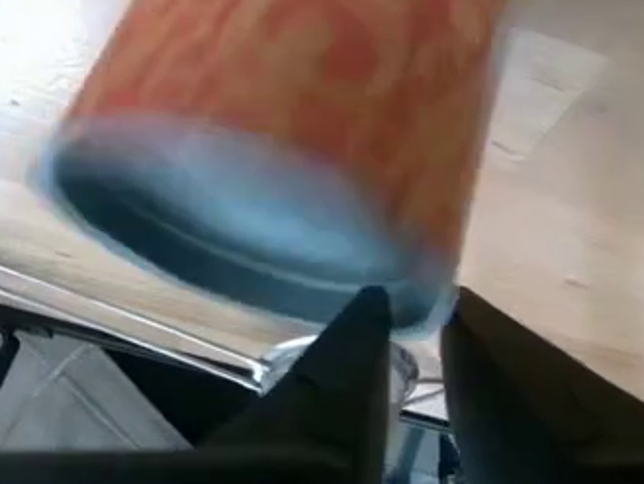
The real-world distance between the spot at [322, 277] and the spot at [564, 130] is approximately 0.062 m.
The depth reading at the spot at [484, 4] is 0.096 m.
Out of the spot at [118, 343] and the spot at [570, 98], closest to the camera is the spot at [570, 98].
